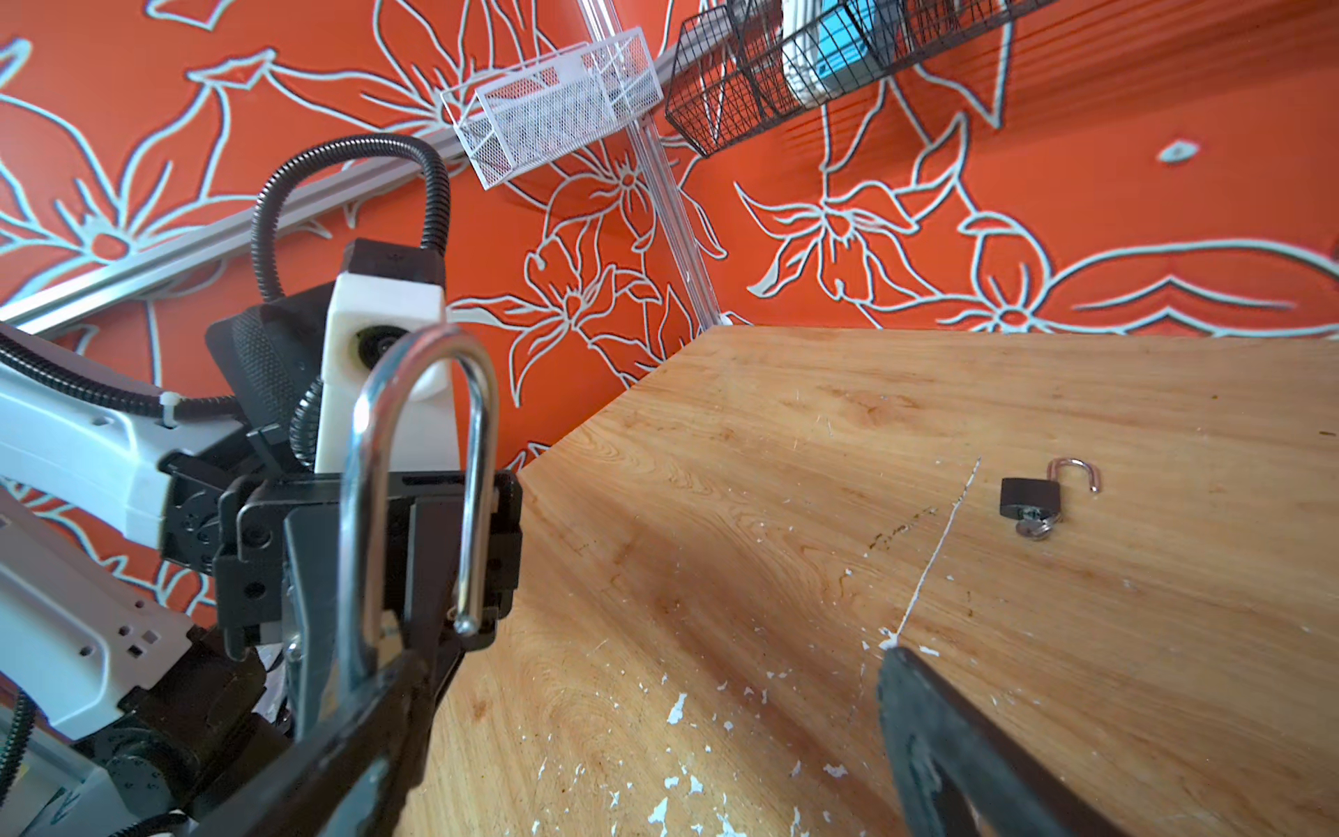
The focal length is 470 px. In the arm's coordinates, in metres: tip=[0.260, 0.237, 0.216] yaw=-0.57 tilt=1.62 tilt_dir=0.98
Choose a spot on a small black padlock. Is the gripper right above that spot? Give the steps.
Small black padlock: at (1026, 496)
Spot straight below the gripper: below the picture
Offset right in the picture ≈ 0.195 m
Offset up in the picture ≈ 0.195 m
Picture right, in the arm's axes = (cos(yaw), sin(yaw)) = (cos(-0.57), sin(-0.57)) = (0.842, -0.540)
Picture up, in the arm's axes = (-sin(yaw), cos(yaw)) = (0.540, 0.842)
Move = offset right × picture right + offset up × picture up = 0.195 × (0.842, -0.540) + 0.195 × (0.540, 0.842) = (0.269, 0.059) m
Goal = tip + move = (0.260, 0.237) + (0.269, 0.059) = (0.529, 0.296) m
Length of the move = √(0.269² + 0.059²) = 0.275 m
Lined up (within 0.02 m)? 0.275 ≥ 0.02, so no
